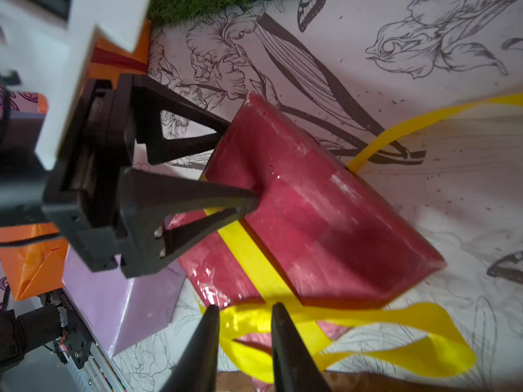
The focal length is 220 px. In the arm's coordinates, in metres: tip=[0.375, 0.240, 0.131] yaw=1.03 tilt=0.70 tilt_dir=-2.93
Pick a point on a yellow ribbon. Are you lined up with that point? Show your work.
Yellow ribbon: pixel (252, 251)
Going straight down, the gripper lands at: (281, 284)
Error right in the image ≈ -0.020 m
Error up in the image ≈ 0.016 m
Image right, in the arm's axes = (cos(yaw), sin(yaw)) = (cos(1.03), sin(1.03)) = (0.515, 0.857)
Image up, in the arm's axes = (-sin(yaw), cos(yaw)) = (-0.857, 0.515)
Move = error right × image right + error up × image up = -0.020 × (0.515, 0.857) + 0.016 × (-0.857, 0.515) = (-0.024, -0.009) m
Target = tip + move = (0.375, 0.240) + (-0.024, -0.009) = (0.351, 0.231) m
Length of the move = √((-0.024)² + (-0.009)²) = 0.026 m
Lined up (within 0.02 m)? 0.026 ≥ 0.02, so no
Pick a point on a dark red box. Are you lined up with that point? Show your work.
Dark red box: pixel (327, 210)
Going straight down, the gripper lands at: (281, 284)
Error right in the image ≈ 0.027 m
Error up in the image ≈ 0.042 m
Image right, in the arm's axes = (cos(yaw), sin(yaw)) = (cos(1.03), sin(1.03)) = (0.515, 0.857)
Image up, in the arm's axes = (-sin(yaw), cos(yaw)) = (-0.857, 0.515)
Move = error right × image right + error up × image up = 0.027 × (0.515, 0.857) + 0.042 × (-0.857, 0.515) = (-0.022, 0.045) m
Target = tip + move = (0.375, 0.240) + (-0.022, 0.045) = (0.353, 0.285) m
Length of the move = √((-0.022)² + 0.045²) = 0.050 m
Lined up (within 0.02 m)? 0.050 ≥ 0.02, so no
